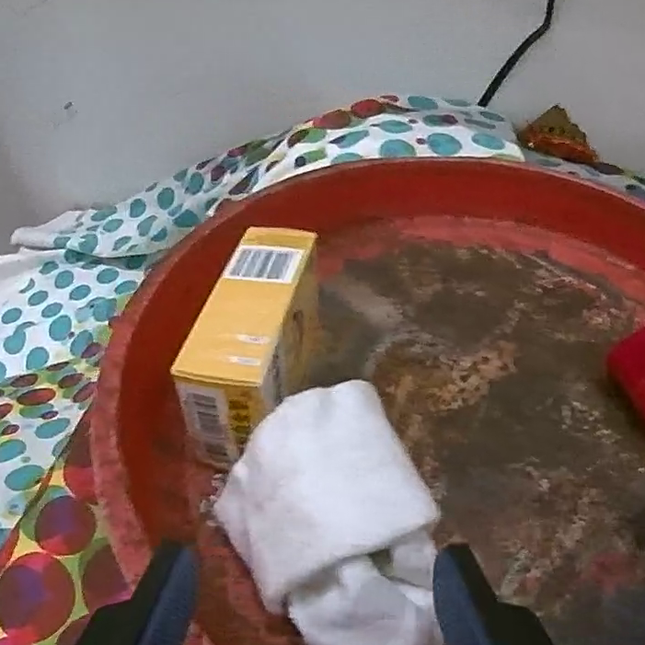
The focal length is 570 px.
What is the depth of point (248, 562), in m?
0.165
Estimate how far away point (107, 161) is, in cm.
58.2
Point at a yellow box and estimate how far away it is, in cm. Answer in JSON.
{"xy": [247, 351], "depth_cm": 17.8}
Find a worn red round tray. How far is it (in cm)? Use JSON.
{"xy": [477, 288], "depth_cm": 27.9}
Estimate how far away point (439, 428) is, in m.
0.221
